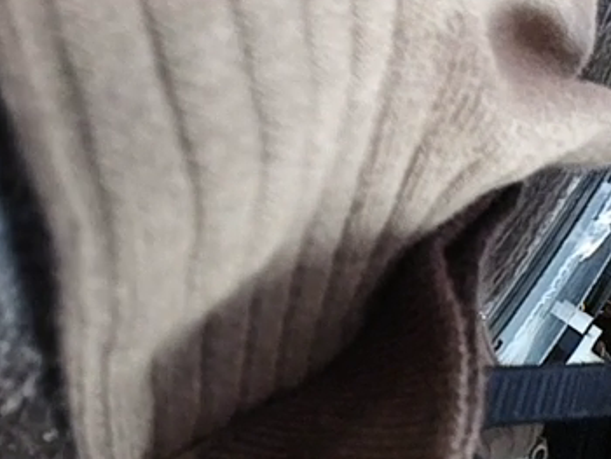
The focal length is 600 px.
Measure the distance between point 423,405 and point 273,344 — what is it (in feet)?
0.061

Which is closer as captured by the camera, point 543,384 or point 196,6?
point 196,6

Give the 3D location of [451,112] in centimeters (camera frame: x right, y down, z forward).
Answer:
(1.6, -1.3, 6.4)

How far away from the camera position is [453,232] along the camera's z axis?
8.1 centimetres

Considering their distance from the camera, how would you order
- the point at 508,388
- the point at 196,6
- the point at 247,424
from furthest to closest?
the point at 508,388 → the point at 247,424 → the point at 196,6

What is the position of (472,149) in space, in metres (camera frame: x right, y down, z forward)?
(0.020, -0.009, 0.069)

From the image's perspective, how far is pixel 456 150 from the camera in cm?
6.7

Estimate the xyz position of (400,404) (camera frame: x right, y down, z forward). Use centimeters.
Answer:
(1.1, 2.0, 6.7)

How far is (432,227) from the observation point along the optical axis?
0.075 m

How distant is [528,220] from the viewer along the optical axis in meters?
0.164

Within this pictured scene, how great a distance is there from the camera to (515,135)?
0.071m

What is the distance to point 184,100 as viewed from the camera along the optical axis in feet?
0.131

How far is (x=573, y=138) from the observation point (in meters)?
0.081

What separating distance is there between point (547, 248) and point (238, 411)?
182mm

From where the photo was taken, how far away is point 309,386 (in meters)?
0.073

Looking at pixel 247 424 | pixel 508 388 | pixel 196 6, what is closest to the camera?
pixel 196 6

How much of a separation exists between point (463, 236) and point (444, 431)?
3.1cm

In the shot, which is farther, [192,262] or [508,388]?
[508,388]

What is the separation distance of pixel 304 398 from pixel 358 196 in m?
0.027

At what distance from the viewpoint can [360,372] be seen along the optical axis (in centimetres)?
7.4

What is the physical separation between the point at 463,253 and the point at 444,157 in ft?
0.064

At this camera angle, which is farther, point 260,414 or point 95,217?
point 260,414
